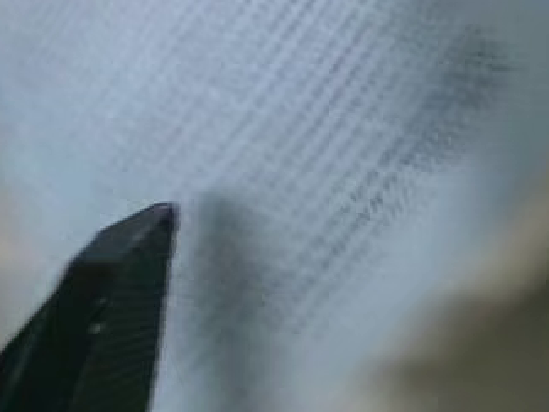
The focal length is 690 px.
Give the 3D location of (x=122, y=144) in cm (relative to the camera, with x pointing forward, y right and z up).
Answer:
(14.9, -3.3, 1.4)

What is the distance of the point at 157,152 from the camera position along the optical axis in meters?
0.141

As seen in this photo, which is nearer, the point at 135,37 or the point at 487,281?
the point at 487,281

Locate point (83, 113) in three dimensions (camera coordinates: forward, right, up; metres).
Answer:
(0.160, -0.044, 0.022)

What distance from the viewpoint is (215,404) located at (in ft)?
0.398

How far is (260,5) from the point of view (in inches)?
5.01

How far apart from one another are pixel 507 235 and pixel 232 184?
0.051 meters

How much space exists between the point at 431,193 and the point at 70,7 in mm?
110

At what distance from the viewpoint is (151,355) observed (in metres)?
0.094

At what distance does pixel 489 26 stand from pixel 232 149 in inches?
2.07

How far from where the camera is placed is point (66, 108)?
0.165 m

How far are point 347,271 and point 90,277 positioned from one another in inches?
1.65

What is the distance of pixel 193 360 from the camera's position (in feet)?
0.409

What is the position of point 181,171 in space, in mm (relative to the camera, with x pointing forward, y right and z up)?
(136, -18, 7)

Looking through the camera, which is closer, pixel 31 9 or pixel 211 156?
pixel 211 156

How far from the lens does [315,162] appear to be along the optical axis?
4.54 inches

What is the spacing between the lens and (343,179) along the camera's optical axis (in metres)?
0.112

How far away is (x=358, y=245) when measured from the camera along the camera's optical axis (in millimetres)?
109

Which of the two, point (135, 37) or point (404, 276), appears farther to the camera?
point (135, 37)

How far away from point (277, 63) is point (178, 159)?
1.15 inches

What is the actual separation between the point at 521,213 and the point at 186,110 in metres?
0.070
